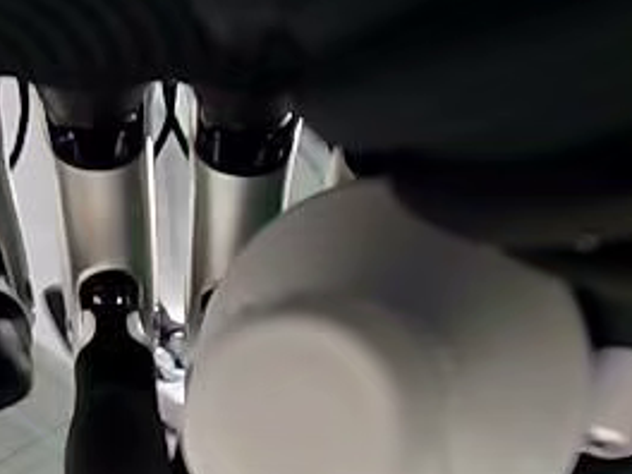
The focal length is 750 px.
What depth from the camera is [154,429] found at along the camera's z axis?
12.8 cm

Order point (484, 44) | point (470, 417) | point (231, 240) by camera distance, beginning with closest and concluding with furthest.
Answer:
point (484, 44) < point (470, 417) < point (231, 240)

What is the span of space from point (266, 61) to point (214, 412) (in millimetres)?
56

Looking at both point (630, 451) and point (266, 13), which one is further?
point (630, 451)

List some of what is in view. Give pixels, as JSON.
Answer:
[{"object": "white cap", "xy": [384, 386]}]

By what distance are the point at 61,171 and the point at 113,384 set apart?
38 millimetres

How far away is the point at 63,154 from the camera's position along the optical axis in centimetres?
12.4

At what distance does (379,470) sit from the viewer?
10.2 cm

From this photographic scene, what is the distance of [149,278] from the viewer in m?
0.146

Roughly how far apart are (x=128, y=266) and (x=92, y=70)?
0.064m

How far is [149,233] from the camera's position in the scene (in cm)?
14.4

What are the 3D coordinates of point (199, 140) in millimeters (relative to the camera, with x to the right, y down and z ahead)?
(-19, -15, 124)

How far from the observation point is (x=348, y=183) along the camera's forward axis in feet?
0.370

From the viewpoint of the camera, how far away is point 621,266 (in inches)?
2.83

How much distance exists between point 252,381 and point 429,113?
5.4 centimetres

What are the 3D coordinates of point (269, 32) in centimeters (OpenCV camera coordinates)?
(-0.4, -1.6, 6.8)

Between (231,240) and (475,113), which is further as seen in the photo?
(231,240)

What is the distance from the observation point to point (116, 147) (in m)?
0.123
